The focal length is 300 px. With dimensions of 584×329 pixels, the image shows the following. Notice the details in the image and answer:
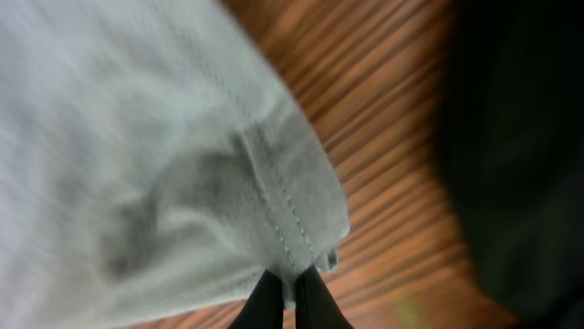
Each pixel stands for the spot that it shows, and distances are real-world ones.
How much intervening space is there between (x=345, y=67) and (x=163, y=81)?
0.055 metres

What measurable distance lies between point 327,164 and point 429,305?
4.83 inches

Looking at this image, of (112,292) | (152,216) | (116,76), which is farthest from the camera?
(112,292)

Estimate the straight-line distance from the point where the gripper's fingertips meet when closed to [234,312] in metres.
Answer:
0.092

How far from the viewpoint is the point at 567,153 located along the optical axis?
3.79 inches

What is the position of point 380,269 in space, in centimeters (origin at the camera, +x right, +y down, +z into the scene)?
(4.6, 5.3, 14.9)

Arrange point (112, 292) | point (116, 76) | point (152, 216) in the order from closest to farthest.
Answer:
1. point (116, 76)
2. point (152, 216)
3. point (112, 292)

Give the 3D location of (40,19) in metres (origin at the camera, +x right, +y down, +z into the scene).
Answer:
(-0.068, -0.039, 0.080)

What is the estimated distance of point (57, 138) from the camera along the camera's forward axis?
9.7cm

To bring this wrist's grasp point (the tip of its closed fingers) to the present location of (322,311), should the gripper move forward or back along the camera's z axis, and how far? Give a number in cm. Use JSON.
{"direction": "back", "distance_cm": 3.5}

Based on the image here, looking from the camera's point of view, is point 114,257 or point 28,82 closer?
point 28,82

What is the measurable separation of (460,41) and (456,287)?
13.4cm

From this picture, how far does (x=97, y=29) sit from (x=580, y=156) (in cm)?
15.5

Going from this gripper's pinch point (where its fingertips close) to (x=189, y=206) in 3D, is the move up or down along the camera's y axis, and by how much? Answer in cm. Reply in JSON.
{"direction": "up", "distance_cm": 1.9}

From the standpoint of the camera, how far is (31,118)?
9.3 centimetres

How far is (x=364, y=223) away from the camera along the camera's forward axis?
13.0cm

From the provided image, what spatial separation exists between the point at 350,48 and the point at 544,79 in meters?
0.056

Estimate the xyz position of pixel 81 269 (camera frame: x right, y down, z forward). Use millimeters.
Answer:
(-90, 46, 127)

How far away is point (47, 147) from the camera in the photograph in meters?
0.098

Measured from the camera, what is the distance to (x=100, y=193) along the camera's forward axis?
0.109 m

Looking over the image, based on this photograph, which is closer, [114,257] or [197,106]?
[197,106]

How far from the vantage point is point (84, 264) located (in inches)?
4.95

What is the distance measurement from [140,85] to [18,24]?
34 mm

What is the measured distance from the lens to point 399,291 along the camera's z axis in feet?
0.528

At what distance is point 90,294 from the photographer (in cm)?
13.4

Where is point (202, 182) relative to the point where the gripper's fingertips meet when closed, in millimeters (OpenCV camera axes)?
(-31, -28, 11)

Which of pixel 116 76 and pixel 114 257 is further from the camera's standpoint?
pixel 114 257
